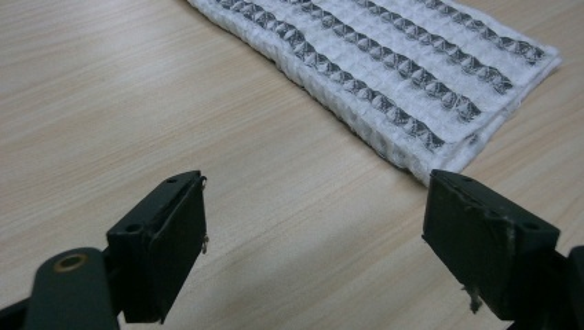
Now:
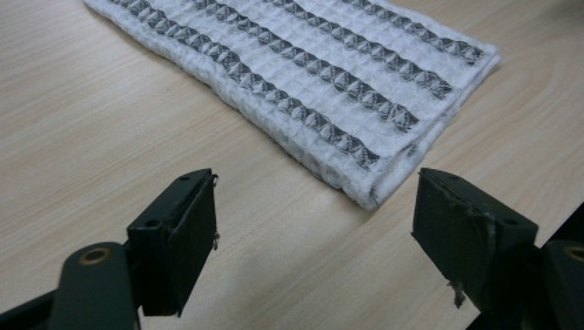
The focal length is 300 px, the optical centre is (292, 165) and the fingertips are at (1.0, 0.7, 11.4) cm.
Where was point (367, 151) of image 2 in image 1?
[433, 135]
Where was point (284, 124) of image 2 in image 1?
[352, 103]
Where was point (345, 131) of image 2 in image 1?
[410, 115]
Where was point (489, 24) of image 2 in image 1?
[549, 27]
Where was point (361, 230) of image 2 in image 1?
[419, 212]
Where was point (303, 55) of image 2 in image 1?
[366, 41]
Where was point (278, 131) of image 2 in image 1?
[347, 109]
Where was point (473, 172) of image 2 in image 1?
[532, 166]
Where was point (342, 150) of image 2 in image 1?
[409, 132]
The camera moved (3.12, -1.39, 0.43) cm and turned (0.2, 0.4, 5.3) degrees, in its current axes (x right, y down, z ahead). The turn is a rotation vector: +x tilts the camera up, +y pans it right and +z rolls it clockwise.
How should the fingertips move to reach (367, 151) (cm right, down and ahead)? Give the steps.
In image 1: (433, 135)
Lens distortion: small
Without the rotation = (433, 135) rotated by (-0.2, -0.4, -5.3) degrees = (427, 123)
Shift in x = 427 - 367 = 60 px
Pixels from centre = 427 - 292 = 135 px
Depth = (focal length * move right - pixels from centre * move ahead) / shift = (300 * 3.12 - 135 * 0.43) / 60 = (936 - 58.05) / 60 = 877.95 / 60 = 14.6 cm
Right of the camera = (x - centre x) * depth / focal length = (367 - 292) * 14.6 / 300 = 3.6 cm
Down from the camera = (y - centre y) * depth / focal length = (151 - 165) * 14.6 / 300 = -0.7 cm
Offset = (right, down, depth) - fingertips = (3.6, -0.7, 14.6) - (1.0, 0.7, 11.4) = (2.6, -1.4, 3.2) cm
Between the fingers? no
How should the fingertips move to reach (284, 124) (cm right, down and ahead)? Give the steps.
In image 1: (352, 103)
Lens distortion: small
Without the rotation = (352, 103) rotated by (-0.2, -0.4, -5.3) degrees = (344, 99)
Shift in x = 344 - 284 = 60 px
Pixels from centre = 344 - 292 = 52 px
Depth = (focal length * move right - pixels from centre * move ahead) / shift = (300 * 3.12 - 52 * 0.43) / 60 = (936 - 22.36) / 60 = 913.64 / 60 = 15.2 cm
Right of the camera = (x - centre x) * depth / focal length = (284 - 292) * 15.2 / 300 = -0.4 cm
Down from the camera = (y - centre y) * depth / focal length = (124 - 165) * 15.2 / 300 = -2.1 cm
Offset = (right, down, depth) - fingertips = (-0.4, -2.1, 15.2) - (1.0, 0.7, 11.4) = (-1.4, -2.8, 3.8) cm
Between the fingers? no
